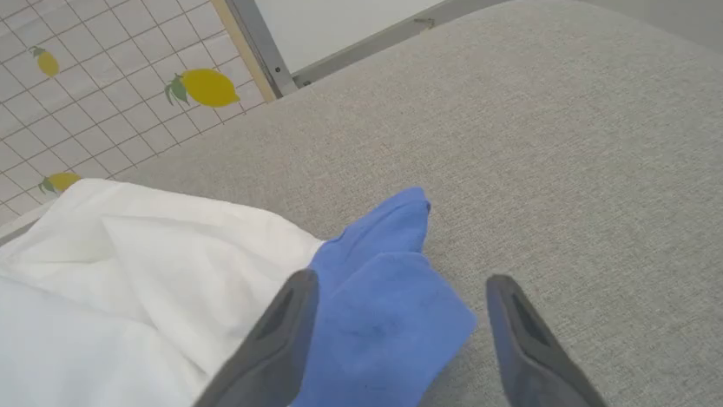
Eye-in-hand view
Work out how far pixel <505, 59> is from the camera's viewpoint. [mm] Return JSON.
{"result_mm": 346}

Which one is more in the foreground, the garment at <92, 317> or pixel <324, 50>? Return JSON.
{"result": "garment at <92, 317>"}

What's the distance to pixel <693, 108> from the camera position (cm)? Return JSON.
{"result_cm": 26.2}

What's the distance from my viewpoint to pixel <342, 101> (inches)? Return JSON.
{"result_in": 14.5}

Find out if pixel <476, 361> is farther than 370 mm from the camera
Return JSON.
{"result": false}

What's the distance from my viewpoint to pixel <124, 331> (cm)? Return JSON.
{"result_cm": 19.8}

